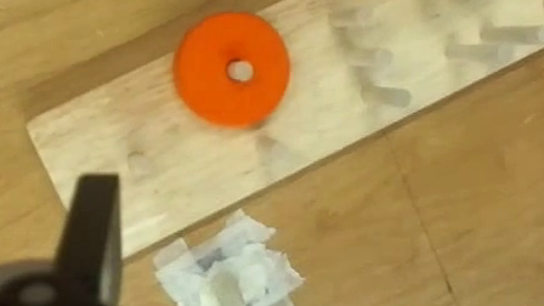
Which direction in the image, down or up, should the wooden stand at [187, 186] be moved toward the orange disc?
Up.

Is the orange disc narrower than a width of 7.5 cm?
Yes.

